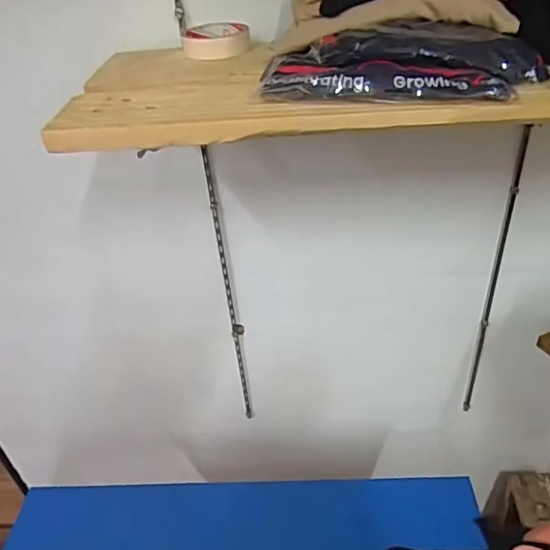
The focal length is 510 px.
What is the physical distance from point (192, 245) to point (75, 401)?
2.034ft

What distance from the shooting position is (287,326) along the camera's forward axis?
3.683 ft

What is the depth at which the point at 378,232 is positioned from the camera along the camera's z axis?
97.4 centimetres

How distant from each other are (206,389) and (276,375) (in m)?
0.17

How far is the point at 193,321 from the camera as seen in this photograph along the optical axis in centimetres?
107.2

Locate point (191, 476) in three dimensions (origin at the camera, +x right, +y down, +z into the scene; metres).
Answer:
(-0.220, 0.526, 1.345)

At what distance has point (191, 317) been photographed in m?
1.07

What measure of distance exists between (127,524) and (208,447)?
1.594 ft

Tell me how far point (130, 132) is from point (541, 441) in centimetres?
131.4

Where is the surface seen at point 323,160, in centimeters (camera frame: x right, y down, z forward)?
(8.2, -19.2, 86.0)

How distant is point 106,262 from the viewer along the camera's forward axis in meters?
1.01

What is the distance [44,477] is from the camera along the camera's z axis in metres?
1.39

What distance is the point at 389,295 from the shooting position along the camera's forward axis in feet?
3.50

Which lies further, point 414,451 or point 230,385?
point 414,451

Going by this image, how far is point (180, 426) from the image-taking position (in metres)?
1.28

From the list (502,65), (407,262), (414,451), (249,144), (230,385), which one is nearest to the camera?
(502,65)

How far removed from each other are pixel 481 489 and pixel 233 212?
106.4 cm

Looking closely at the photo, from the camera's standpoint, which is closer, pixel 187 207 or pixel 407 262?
pixel 187 207

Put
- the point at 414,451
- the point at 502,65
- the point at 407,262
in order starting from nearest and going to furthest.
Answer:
the point at 502,65
the point at 407,262
the point at 414,451

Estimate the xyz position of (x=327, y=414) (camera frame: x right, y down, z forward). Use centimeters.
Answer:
(12.8, 33.8, 124.7)

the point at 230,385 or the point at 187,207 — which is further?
the point at 230,385

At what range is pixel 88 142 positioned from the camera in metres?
0.48

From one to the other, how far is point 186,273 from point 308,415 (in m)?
0.49
